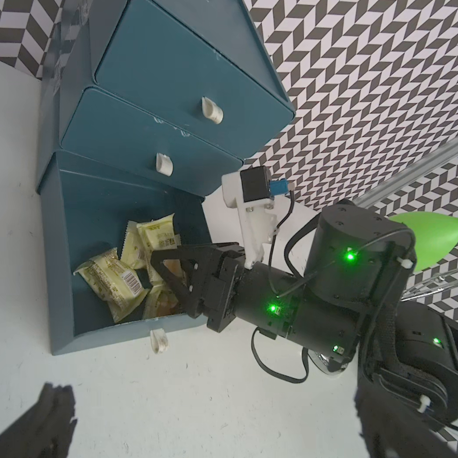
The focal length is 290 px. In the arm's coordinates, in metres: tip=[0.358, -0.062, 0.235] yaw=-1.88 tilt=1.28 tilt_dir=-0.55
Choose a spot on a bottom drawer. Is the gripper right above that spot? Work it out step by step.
Bottom drawer: at (103, 206)
Spot straight below the gripper: (14, 453)
Error right in the picture ≈ 0.014 m
Error up in the picture ≈ 0.244 m
Picture right, in the arm's axes = (cos(yaw), sin(yaw)) = (cos(-1.88), sin(-1.88)) = (-0.304, -0.953)
Picture up, in the arm's axes = (-sin(yaw), cos(yaw)) = (0.953, -0.304)
Move = error right · picture right + error up · picture up = 0.014 · (-0.304, -0.953) + 0.244 · (0.953, -0.304) = (0.228, -0.088) m
Target = tip + move = (0.358, -0.062) + (0.228, -0.088) = (0.586, -0.150) m
Length of the move = √(0.228² + (-0.088)²) = 0.244 m
Lined up (within 0.02 m)? 0.244 ≥ 0.02, so no
